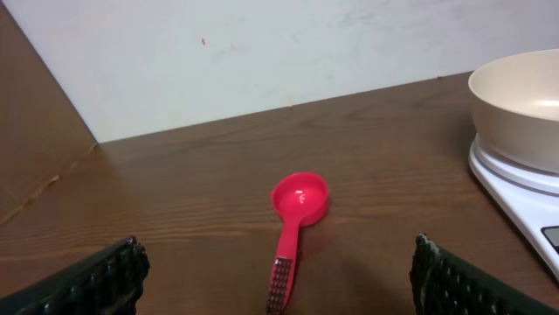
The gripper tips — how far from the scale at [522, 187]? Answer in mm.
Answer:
274
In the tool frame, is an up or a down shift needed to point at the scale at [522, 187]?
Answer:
down
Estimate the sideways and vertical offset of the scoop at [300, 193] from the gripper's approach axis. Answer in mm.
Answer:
right: 21, down: 118
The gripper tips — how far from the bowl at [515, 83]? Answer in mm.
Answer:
369
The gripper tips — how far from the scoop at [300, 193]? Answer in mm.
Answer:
249
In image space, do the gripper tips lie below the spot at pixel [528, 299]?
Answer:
no
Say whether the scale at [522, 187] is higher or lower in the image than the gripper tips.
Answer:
higher
